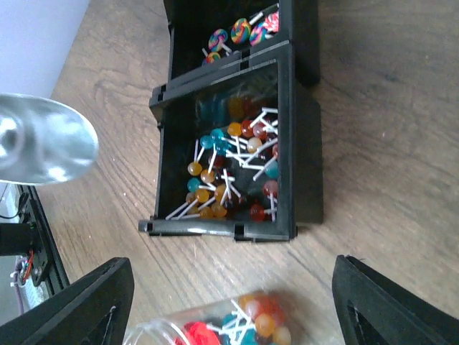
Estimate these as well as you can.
To get the tool pointing straight at the silvery metal scoop @ column 48, row 140, which way do I go and by how much, in cm?
Answer: 12.5 centimeters left, then 1.1 centimeters up
To get the tool pointing straight at the black bin @ column 265, row 77, which way do I go and by how much, in cm?
Answer: 2.3 centimeters right, then 4.9 centimeters up
remaining end effector advance to the silvery metal scoop @ column 48, row 140, in cm?
Answer: Approx. 10.7 centimeters
How far ahead of your fingertips is the black bin @ column 265, row 77, counting only the way the gripper faces, in cm?
Answer: Approx. 13.4 centimeters
